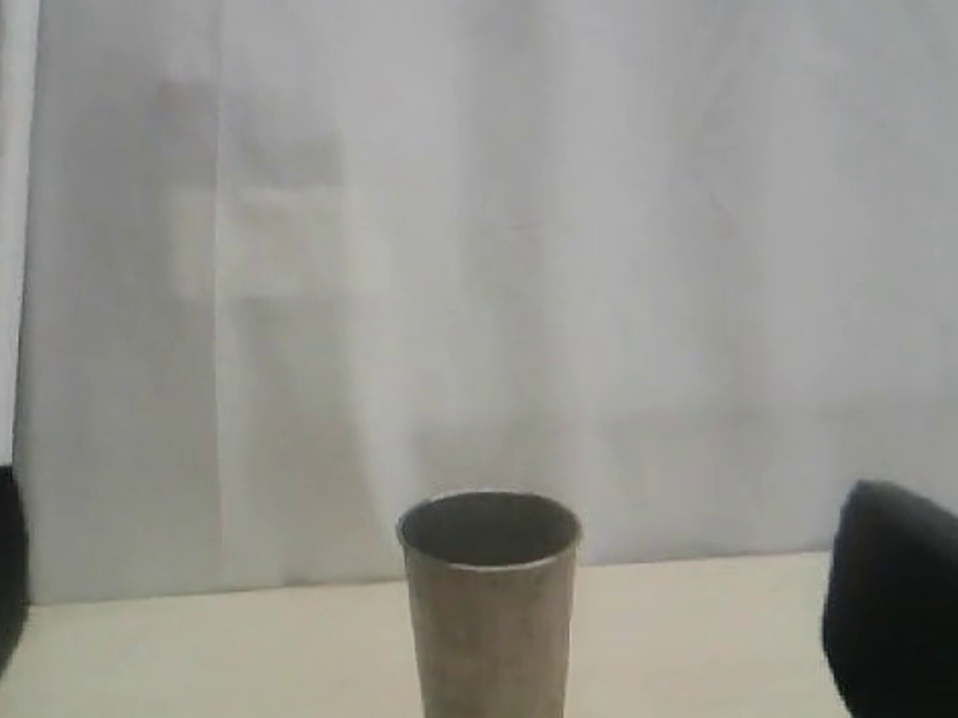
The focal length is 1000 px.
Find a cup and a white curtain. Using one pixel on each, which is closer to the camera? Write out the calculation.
Cup: at (491, 660), depth ≈ 45.7 cm
White curtain: at (568, 206), depth ≈ 69.0 cm
Compare the depths: 45.7 < 69.0
Closer to the camera: cup
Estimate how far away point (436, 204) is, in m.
0.681
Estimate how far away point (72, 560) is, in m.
0.713
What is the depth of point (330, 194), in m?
0.672
